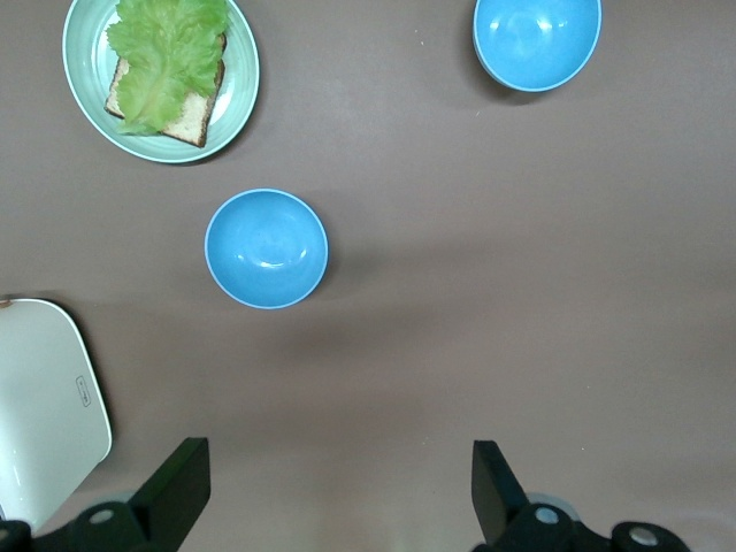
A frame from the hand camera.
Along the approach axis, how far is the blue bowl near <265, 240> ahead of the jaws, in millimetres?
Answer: Looks like 362 mm.
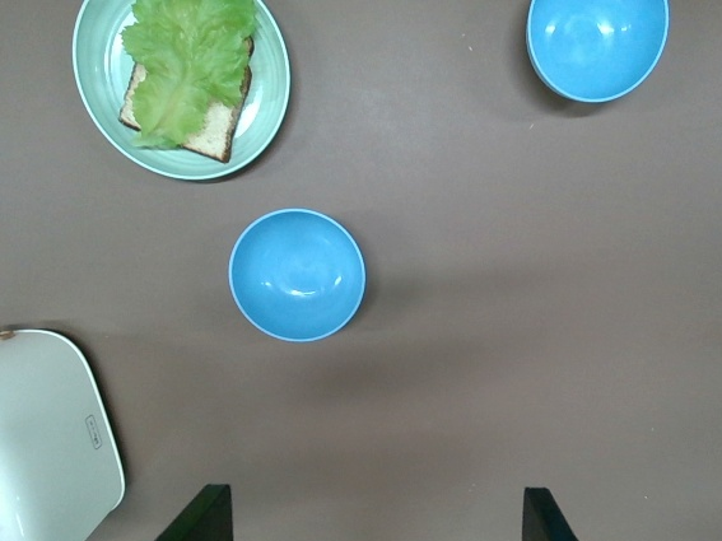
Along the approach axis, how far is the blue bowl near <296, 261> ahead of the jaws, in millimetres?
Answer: Looks like 361 mm.
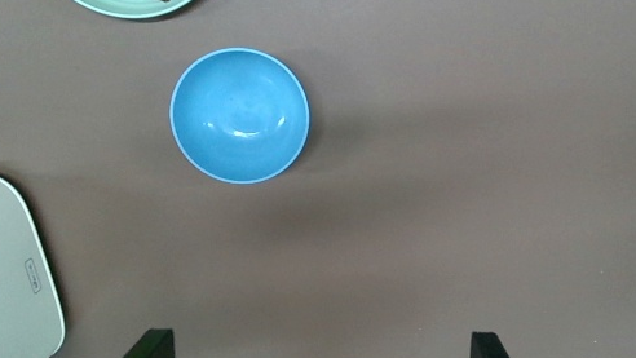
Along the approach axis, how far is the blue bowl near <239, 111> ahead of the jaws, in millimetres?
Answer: Looks like 361 mm.
